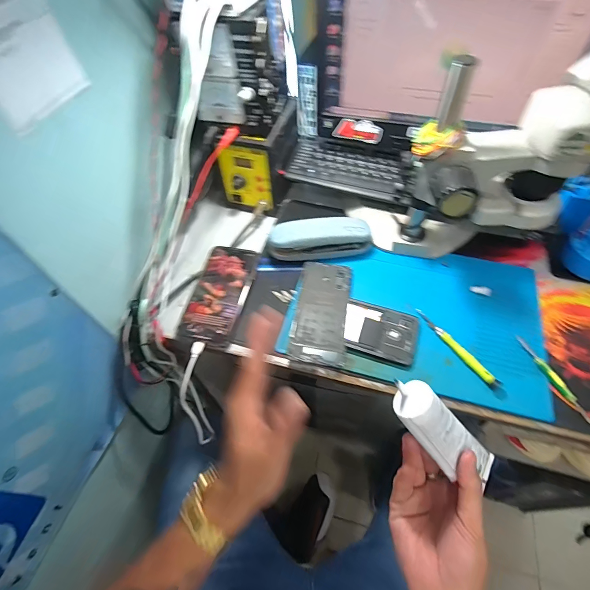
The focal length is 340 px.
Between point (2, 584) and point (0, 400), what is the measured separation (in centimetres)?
21.8

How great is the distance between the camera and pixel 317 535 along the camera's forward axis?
84.9 centimetres

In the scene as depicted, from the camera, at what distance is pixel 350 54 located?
18.36 inches

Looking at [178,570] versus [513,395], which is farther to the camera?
[513,395]

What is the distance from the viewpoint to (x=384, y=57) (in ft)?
1.501

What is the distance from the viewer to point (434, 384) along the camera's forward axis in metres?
0.424

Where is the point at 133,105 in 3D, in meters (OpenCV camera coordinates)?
(-0.199, -0.237, 0.429)

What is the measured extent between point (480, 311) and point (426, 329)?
0.089 metres

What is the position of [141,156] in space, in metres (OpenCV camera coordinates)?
(-0.203, -0.185, 0.461)

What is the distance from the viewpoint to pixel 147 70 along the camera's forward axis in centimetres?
43.3

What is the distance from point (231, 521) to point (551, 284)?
0.514m

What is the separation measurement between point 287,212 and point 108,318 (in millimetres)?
328

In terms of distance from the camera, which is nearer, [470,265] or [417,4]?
[417,4]

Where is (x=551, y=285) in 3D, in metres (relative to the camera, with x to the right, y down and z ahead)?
(0.380, -0.015, 0.488)

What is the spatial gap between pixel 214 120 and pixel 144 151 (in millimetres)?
106

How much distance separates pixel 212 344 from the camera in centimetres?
46.5

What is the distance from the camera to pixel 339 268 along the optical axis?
0.515 metres

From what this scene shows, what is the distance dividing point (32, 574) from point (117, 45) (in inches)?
24.77

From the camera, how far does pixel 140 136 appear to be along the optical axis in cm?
45.0

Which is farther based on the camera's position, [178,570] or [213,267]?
[213,267]

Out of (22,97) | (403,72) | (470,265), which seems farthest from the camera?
(470,265)

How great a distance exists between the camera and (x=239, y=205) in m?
0.617

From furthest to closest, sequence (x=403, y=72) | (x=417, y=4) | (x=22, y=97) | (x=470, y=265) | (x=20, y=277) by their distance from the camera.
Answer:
1. (x=470, y=265)
2. (x=403, y=72)
3. (x=417, y=4)
4. (x=20, y=277)
5. (x=22, y=97)
